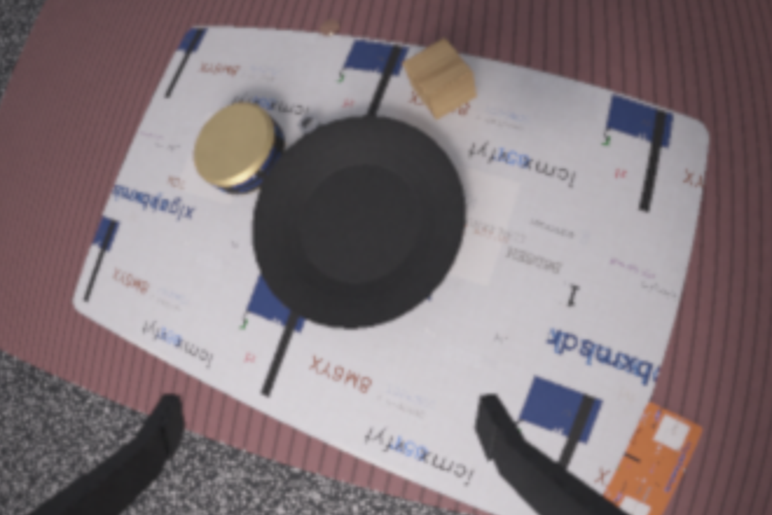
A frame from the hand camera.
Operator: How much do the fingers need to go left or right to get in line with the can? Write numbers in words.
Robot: left eight centimetres
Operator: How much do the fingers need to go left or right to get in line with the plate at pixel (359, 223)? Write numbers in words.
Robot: right two centimetres
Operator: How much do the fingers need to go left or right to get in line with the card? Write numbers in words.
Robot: right twenty-four centimetres
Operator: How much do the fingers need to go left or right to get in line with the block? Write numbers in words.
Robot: right nine centimetres
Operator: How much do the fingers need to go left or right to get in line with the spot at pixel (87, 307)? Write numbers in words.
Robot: left twenty-seven centimetres
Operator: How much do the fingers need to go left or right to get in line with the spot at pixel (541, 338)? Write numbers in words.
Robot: right sixteen centimetres
